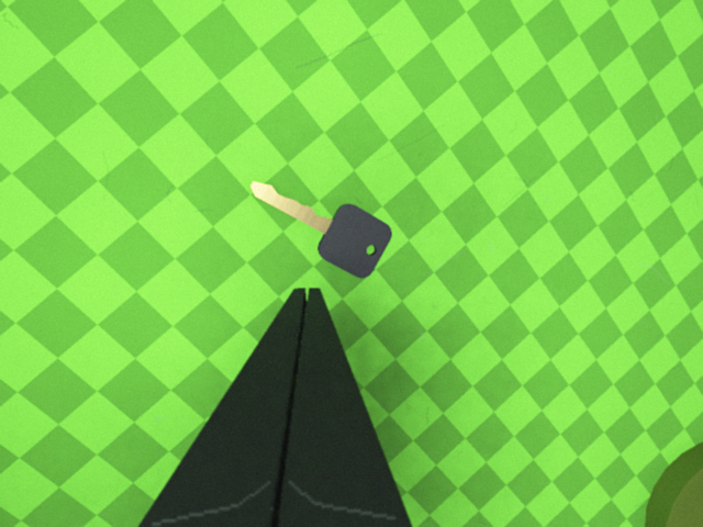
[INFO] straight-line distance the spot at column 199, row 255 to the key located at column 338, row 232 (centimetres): 5.3
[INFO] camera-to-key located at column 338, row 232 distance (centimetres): 16.9
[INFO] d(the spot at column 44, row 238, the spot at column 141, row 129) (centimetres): 5.0
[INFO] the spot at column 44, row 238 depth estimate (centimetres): 15.0
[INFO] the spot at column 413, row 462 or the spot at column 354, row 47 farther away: spot at column 413, row 462
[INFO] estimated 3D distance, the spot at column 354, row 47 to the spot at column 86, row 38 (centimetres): 9.0
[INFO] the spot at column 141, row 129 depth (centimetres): 15.1
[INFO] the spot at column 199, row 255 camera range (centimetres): 16.2
